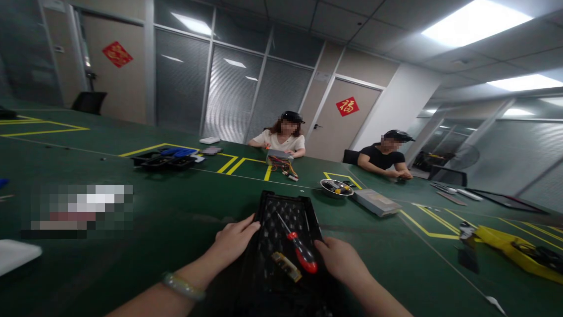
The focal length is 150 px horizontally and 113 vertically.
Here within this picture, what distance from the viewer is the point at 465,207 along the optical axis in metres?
0.951

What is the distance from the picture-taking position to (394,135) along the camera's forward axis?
1337 mm

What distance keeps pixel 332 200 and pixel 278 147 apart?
0.921 meters

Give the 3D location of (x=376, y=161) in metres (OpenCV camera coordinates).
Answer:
(1.088, 0.048, 1.666)

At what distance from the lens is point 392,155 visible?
1521mm

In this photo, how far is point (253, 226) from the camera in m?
0.362

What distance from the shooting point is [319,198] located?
670 millimetres

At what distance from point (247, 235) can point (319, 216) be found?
307 mm

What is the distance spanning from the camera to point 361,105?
9.614 ft

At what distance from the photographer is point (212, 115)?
4003 mm

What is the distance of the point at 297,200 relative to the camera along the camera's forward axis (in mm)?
562

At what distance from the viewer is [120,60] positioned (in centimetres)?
326.8

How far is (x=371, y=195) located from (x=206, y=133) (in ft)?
13.070

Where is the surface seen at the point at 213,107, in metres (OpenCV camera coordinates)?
(-1.632, -1.642, 3.835)

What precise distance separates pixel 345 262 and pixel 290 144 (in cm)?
121.4

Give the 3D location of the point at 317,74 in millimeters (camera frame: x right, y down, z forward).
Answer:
(647, -1982, 2638)
